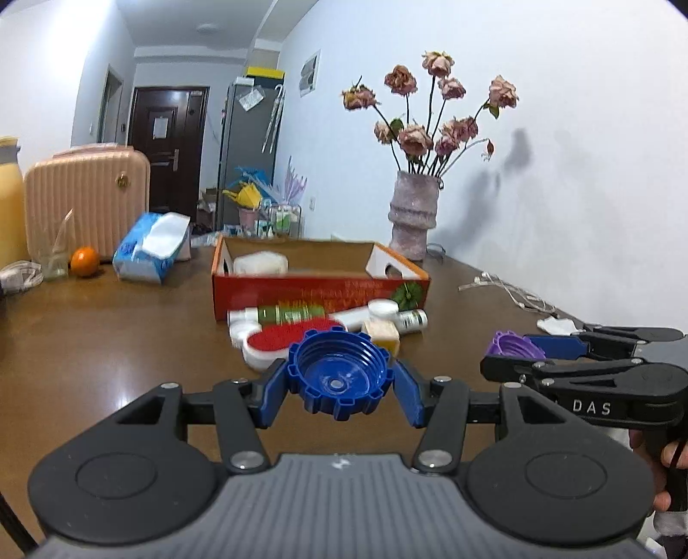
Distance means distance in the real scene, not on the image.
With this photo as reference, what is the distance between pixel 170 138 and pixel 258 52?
1.844m

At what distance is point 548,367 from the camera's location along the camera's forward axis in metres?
0.151

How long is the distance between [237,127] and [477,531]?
332.5cm

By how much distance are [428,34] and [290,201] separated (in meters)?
1.798

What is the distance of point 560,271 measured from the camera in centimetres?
65.5

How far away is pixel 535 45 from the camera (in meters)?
0.579

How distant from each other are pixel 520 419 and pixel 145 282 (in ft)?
1.931

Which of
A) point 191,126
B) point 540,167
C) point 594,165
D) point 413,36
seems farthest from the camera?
point 191,126

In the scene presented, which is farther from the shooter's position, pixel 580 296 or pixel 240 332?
pixel 580 296

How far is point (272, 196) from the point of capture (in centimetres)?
245.9

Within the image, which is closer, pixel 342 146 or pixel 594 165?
pixel 594 165

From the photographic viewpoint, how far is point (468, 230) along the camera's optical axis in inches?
36.62

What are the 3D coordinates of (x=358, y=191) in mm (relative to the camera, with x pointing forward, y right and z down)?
(1578, 77, -485)

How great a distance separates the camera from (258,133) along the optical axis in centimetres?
286.8

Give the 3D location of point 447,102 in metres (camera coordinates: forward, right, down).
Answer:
(0.942, 0.362, -0.640)

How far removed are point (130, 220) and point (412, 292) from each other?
56.6cm

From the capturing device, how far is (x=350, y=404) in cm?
13.0

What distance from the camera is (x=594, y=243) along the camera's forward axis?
22.13 inches

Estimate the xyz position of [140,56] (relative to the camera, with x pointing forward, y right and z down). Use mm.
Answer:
(2907, -2811, -3208)

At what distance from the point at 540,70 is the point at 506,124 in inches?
8.08

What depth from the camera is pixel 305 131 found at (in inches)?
89.17

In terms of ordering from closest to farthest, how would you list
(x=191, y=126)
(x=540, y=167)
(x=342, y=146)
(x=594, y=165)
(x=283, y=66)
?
(x=594, y=165) → (x=540, y=167) → (x=342, y=146) → (x=283, y=66) → (x=191, y=126)

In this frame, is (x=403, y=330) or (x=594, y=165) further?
(x=594, y=165)
